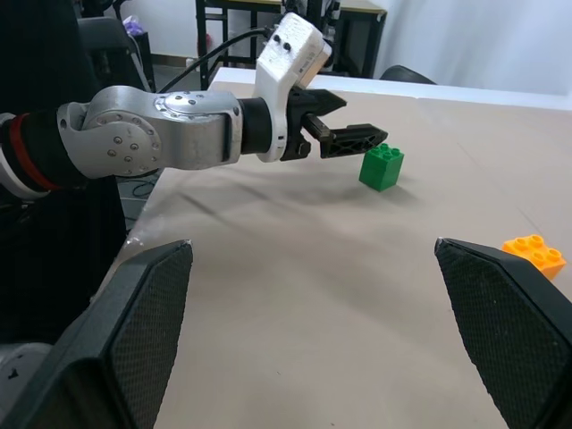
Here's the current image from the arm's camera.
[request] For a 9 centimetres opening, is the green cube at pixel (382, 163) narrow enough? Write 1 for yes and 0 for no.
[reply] 1
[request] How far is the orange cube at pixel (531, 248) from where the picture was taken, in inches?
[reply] 11.1 inches.
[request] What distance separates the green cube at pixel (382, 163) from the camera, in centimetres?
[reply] 36.2 centimetres.
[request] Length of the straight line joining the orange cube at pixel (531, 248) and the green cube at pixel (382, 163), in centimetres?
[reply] 15.0 centimetres.
